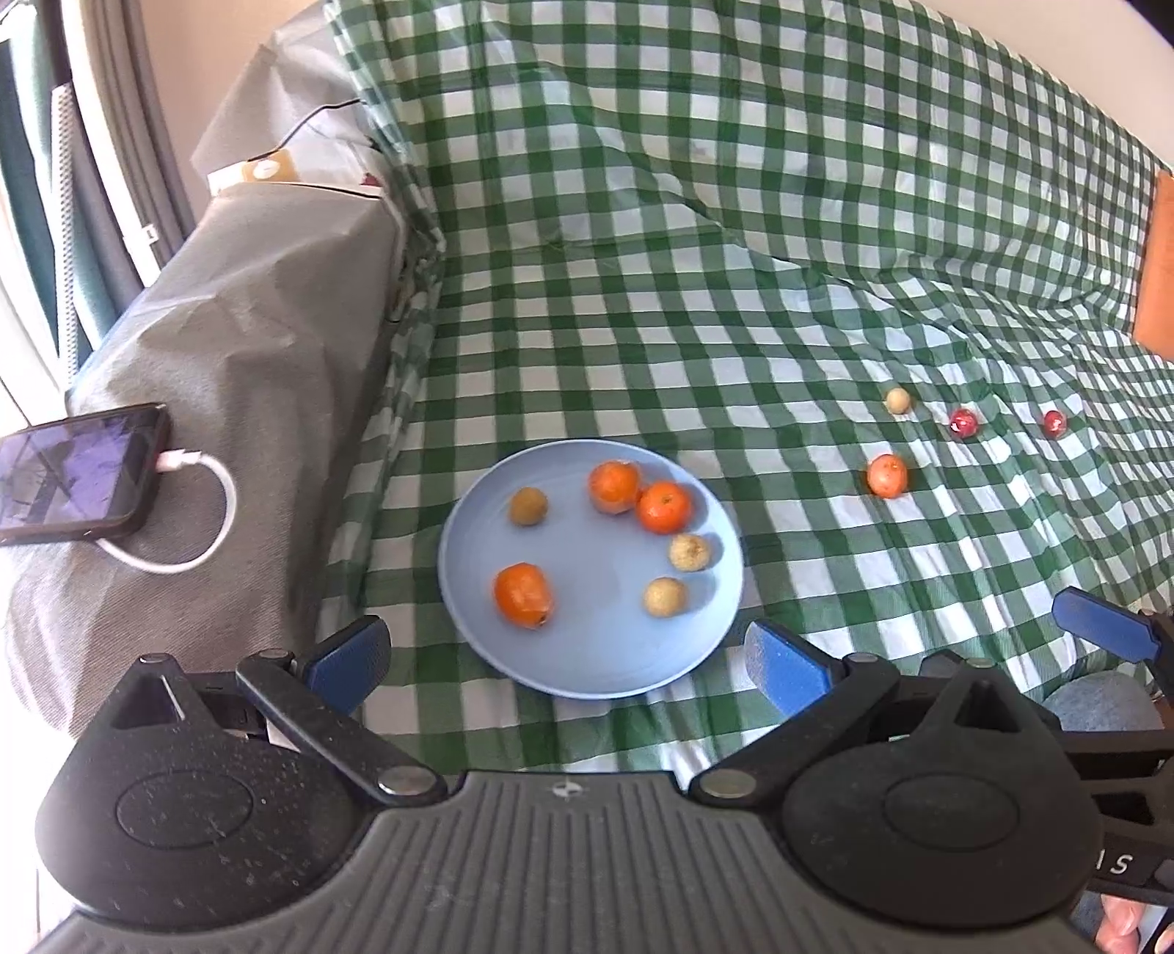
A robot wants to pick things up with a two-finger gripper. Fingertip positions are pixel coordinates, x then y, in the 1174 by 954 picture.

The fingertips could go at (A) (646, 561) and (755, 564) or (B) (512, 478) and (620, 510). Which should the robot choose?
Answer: A

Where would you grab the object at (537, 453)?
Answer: [[432, 586], [566, 594]]

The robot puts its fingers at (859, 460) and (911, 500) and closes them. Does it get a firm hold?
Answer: Yes

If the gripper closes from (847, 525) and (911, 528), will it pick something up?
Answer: No

